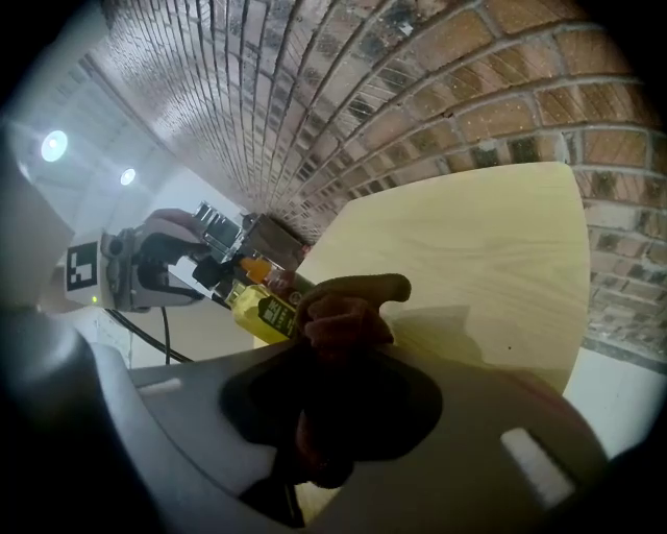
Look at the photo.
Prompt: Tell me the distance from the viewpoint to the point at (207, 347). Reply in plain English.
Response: I'd say 114 centimeters.

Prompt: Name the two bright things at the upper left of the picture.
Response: Ceiling lights

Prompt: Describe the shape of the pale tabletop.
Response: It is a flat, roughly rectangular panel with rounded corners.

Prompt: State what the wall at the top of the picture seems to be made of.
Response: It seems to be made of bricks with mortar between them.

